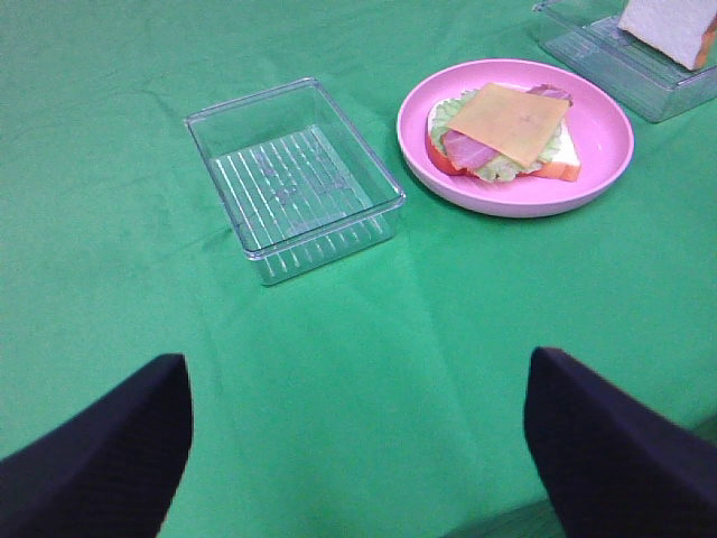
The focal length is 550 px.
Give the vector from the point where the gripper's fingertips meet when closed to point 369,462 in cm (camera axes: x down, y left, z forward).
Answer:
(10.6, -0.8, 23.1)

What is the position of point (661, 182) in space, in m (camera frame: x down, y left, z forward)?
(-0.056, -0.273, 0.500)

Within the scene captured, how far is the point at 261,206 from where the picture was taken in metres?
0.50

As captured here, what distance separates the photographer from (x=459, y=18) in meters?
0.70

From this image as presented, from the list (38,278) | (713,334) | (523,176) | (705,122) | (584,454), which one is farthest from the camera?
(705,122)

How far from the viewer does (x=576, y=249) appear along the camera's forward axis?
455 millimetres

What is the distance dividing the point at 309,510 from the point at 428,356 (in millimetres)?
128

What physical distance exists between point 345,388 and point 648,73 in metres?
0.41

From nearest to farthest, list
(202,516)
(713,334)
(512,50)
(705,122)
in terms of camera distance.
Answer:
(202,516) < (713,334) < (705,122) < (512,50)

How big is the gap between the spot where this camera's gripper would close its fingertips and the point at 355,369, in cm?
27.8

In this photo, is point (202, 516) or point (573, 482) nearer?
point (573, 482)

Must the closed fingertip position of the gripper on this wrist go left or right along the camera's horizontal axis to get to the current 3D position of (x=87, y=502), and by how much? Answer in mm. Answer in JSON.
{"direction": "left", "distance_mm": 37}

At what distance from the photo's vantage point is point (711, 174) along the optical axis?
504mm

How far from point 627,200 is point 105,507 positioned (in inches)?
19.49

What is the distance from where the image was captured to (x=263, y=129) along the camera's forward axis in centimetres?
55.2

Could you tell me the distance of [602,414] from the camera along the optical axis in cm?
9.0

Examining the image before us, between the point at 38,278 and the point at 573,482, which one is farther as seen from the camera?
the point at 38,278

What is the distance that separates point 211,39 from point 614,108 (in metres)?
0.47

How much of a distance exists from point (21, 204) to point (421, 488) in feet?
1.41

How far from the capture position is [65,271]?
46.1 cm

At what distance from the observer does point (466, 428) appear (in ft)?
1.19

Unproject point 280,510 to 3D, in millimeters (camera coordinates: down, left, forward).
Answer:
(160, 46, 336)

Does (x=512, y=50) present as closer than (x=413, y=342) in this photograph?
No

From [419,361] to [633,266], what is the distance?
192 mm

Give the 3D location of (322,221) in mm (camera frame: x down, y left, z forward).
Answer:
(-20, 30, 485)

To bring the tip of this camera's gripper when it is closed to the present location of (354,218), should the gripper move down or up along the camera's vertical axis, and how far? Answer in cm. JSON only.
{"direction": "up", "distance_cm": 5.2}

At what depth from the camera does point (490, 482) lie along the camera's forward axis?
0.34 m
